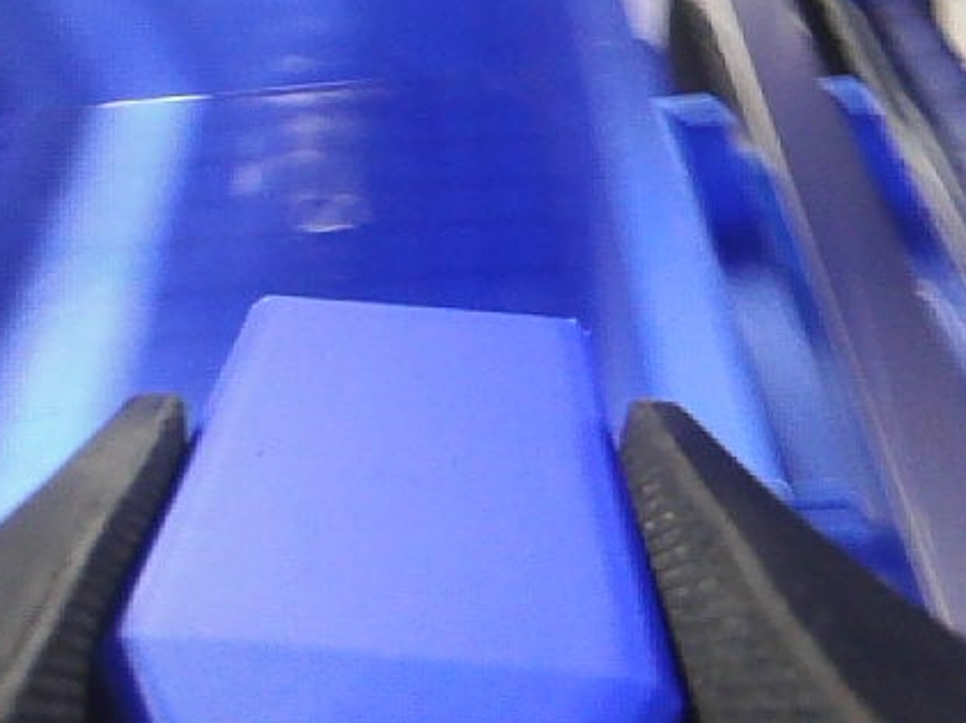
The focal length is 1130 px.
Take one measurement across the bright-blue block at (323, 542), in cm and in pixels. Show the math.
Real size ~ 4.1 cm
Edge pixels: (157, 542), (634, 542)
Size in pixels = 634 - 157 = 477 px
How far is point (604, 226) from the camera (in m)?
0.33
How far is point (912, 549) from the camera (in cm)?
37.8
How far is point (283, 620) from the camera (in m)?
0.08
